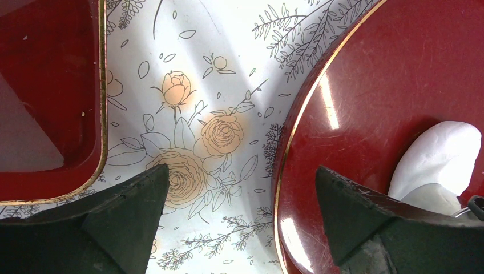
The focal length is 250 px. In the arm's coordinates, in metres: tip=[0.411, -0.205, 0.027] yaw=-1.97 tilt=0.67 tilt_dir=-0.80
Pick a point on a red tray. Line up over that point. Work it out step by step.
Red tray: at (52, 43)
Spot straight below the gripper: (232, 161)
Offset right in the picture ≈ -0.090 m
Offset up in the picture ≈ 0.071 m
Picture right, in the arm's axes = (cos(yaw), sin(yaw)) = (cos(-1.97), sin(-1.97)) = (-0.389, -0.921)
Picture up, in the arm's axes = (-sin(yaw), cos(yaw)) = (0.921, -0.389)
Move = offset right × picture right + offset up × picture up = -0.090 × (-0.389, -0.921) + 0.071 × (0.921, -0.389) = (0.100, 0.055) m
New position = tip + move = (0.411, -0.205) + (0.100, 0.055) = (0.511, -0.150) m
Distance to move = √(0.100² + 0.055²) = 0.114 m
Already lined up (within 0.02 m)? 0.114 ≥ 0.02, so no
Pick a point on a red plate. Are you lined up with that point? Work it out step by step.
Red plate: at (395, 82)
Spot straight below the gripper: (232, 161)
Offset right in the picture ≈ 0.125 m
Offset up in the picture ≈ 0.052 m
Picture right, in the arm's axes = (cos(yaw), sin(yaw)) = (cos(-1.97), sin(-1.97)) = (-0.389, -0.921)
Picture up, in the arm's axes = (-sin(yaw), cos(yaw)) = (0.921, -0.389)
Move = offset right × picture right + offset up × picture up = 0.125 × (-0.389, -0.921) + 0.052 × (0.921, -0.389) = (-0.001, -0.135) m
New position = tip + move = (0.411, -0.205) + (-0.001, -0.135) = (0.410, -0.340) m
Distance to move = √((-0.001)² + (-0.135)²) = 0.135 m
Lined up (within 0.02 m)? 0.135 ≥ 0.02, so no
